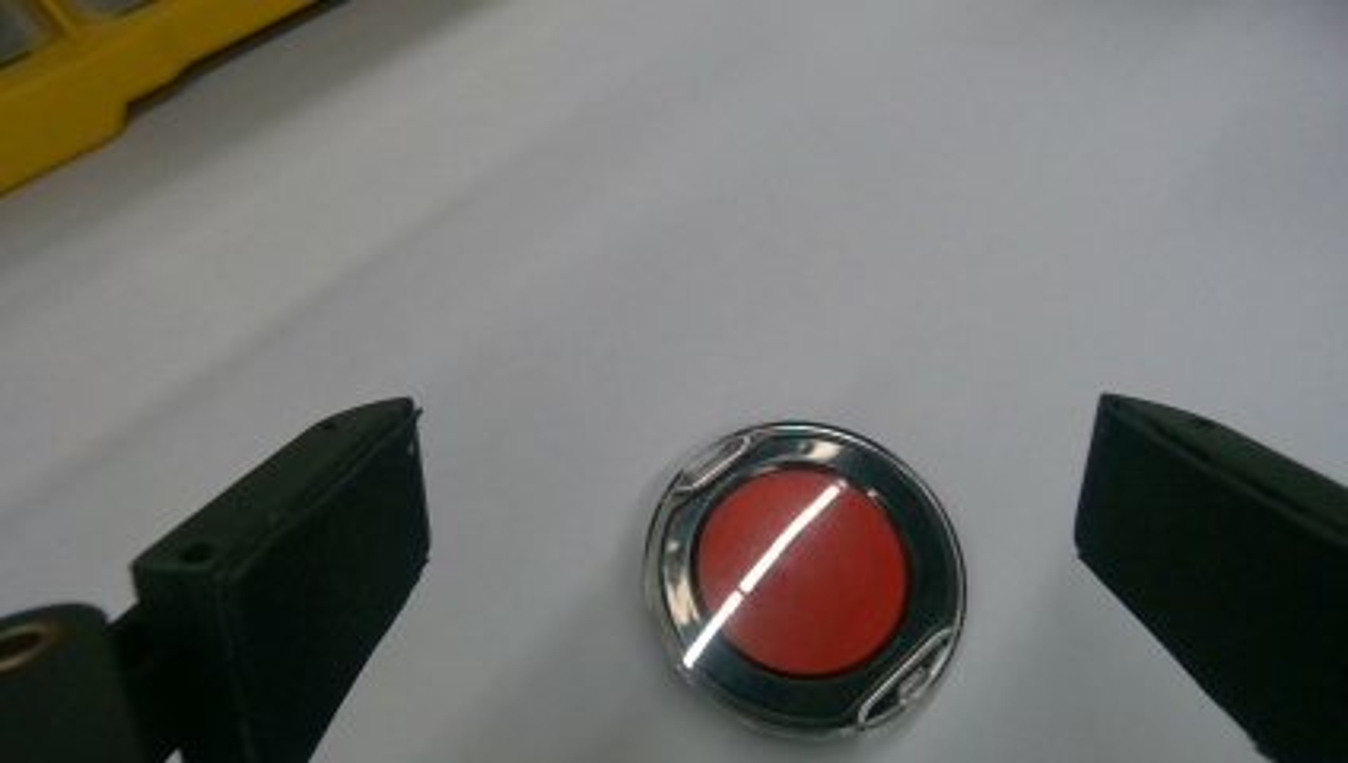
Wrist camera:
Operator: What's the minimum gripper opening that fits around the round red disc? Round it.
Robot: About 4cm.
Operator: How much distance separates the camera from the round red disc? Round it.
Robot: About 13cm.
